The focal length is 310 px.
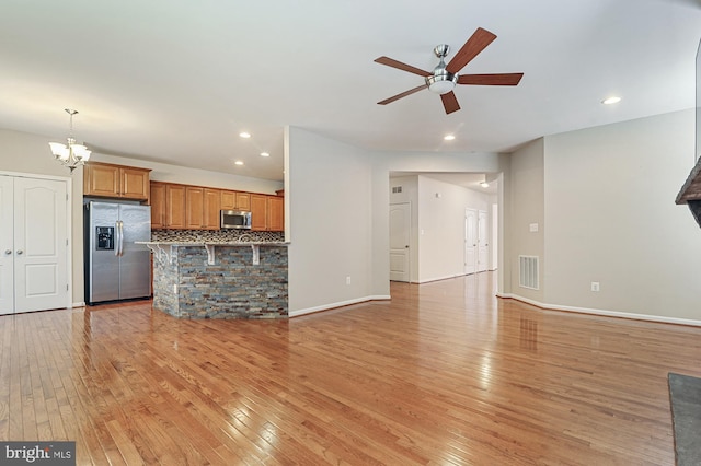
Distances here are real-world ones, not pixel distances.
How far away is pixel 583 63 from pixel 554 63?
0.84 feet

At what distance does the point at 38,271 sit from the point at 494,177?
25.8 feet

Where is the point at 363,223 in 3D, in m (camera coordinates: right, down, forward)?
(0.22, -0.16, 5.40)

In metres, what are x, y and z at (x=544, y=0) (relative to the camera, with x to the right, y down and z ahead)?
(1.27, -1.52, 2.03)

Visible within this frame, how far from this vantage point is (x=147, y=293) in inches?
229

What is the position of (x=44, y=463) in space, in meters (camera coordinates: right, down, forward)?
(-1.53, 1.15, 1.55)

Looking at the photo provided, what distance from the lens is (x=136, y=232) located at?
566 cm

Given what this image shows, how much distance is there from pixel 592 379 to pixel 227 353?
3101 millimetres

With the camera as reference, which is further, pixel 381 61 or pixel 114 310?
pixel 114 310

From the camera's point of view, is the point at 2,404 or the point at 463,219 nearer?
the point at 2,404

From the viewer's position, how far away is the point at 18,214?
459cm

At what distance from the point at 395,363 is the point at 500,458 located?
1238 millimetres

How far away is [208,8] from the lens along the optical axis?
2.10 m

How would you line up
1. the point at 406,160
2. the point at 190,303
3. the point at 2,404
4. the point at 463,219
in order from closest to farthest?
the point at 2,404 → the point at 190,303 → the point at 406,160 → the point at 463,219

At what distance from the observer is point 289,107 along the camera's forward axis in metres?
3.75

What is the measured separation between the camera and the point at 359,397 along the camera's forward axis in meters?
2.14

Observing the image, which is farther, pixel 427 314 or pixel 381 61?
pixel 427 314

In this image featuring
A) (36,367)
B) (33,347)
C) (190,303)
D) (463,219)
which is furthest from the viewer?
(463,219)

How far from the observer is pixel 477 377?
244 cm

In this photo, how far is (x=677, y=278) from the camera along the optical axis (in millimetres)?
3963

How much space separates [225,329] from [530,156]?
5.34 m

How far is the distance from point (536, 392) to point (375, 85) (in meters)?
3.00

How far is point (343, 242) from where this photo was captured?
5.05m
